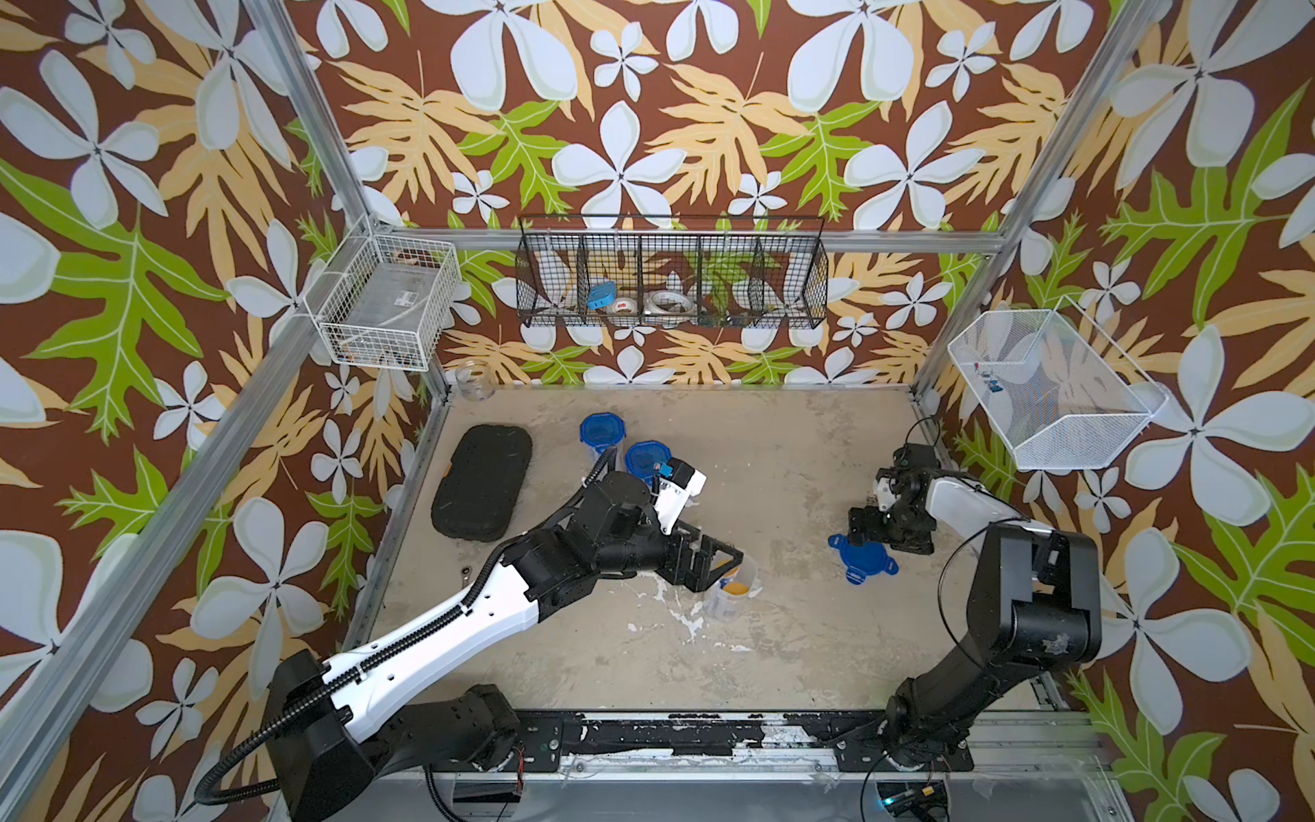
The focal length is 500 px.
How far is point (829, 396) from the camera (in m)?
1.222
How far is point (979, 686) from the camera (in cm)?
56.5
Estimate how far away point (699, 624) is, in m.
0.877
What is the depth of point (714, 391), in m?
1.249
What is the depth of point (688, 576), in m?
0.609
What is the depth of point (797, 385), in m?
1.275
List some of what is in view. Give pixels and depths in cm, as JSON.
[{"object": "black rubber mat", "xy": [476, 495], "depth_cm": 96.4}, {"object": "glass jar corner", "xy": [477, 381], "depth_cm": 124.3}]
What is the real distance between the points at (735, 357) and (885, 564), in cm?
56.0
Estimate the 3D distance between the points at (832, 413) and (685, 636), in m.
0.637
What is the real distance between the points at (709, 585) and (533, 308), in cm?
65.4
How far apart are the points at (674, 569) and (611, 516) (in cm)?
12.4
